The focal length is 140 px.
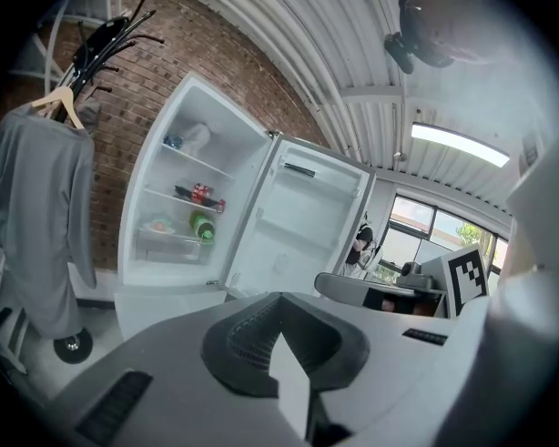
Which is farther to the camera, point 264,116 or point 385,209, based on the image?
point 385,209

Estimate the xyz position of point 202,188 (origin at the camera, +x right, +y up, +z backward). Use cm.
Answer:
(-39.7, 18.0, -64.9)

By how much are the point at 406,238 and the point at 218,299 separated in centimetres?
333.4

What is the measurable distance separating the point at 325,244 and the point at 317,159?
366mm

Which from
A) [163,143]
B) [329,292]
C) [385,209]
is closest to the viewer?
[329,292]

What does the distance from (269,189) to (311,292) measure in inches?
19.17

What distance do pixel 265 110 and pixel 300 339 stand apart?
60.56 inches

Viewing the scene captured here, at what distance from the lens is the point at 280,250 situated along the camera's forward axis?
582 millimetres

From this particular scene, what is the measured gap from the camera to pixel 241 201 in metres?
0.66

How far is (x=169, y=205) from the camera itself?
733 millimetres

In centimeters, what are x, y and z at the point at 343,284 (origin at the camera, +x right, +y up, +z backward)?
(6.9, -6.6, -13.2)

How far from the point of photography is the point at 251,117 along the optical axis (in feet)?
1.70

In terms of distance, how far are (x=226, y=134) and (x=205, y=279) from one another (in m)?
0.76

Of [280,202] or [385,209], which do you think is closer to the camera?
[280,202]

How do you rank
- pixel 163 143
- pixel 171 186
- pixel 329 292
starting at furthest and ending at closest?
pixel 171 186 > pixel 163 143 > pixel 329 292

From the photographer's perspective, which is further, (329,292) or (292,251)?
(292,251)

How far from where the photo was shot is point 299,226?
56.8 cm

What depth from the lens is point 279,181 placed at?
57.3 cm

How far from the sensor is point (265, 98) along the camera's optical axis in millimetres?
1035

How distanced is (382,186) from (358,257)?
6.851 feet

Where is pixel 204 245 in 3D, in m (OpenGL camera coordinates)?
(-0.402, -0.116, -0.681)

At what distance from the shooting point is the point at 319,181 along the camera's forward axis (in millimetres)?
552

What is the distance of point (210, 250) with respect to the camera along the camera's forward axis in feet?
2.35
